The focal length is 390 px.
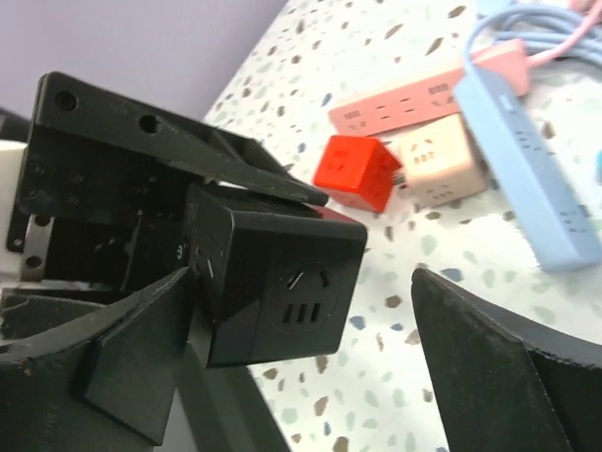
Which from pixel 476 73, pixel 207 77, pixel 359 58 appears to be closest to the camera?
pixel 476 73

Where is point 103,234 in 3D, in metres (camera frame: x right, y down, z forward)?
(-0.101, 0.005, 0.199)

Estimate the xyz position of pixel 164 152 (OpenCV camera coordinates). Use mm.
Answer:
(-58, -31, 165)

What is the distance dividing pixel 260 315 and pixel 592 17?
0.350 metres

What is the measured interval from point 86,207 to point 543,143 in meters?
0.348

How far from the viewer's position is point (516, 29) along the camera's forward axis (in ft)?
1.170

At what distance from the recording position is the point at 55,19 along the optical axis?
580mm

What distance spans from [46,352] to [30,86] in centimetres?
70.4

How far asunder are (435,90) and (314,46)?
0.278 metres

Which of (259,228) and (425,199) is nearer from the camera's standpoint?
(259,228)

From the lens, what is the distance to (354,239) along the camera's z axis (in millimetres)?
150

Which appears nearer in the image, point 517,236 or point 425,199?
point 517,236

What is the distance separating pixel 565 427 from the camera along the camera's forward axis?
2.33 inches

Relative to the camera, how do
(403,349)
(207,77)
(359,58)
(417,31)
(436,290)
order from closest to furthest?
(436,290) < (403,349) < (417,31) < (359,58) < (207,77)

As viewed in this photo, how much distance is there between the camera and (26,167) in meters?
0.163

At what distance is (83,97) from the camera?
0.158 metres

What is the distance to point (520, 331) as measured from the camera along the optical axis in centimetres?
8.6

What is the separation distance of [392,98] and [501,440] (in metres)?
0.365

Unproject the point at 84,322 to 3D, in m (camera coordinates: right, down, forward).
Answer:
(-0.053, 0.023, 0.093)

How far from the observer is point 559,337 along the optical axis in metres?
0.083

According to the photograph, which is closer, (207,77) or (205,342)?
(205,342)

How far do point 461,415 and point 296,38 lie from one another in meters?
0.629

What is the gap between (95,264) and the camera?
19.9cm
